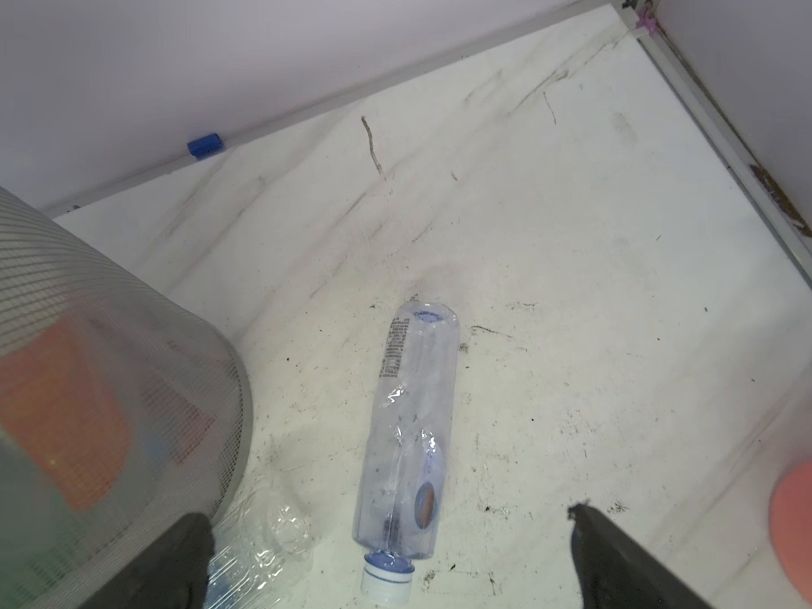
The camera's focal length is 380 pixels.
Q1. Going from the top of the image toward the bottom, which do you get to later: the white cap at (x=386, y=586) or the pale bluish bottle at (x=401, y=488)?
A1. the white cap

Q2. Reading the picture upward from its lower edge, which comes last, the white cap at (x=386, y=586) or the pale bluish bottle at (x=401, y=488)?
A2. the pale bluish bottle

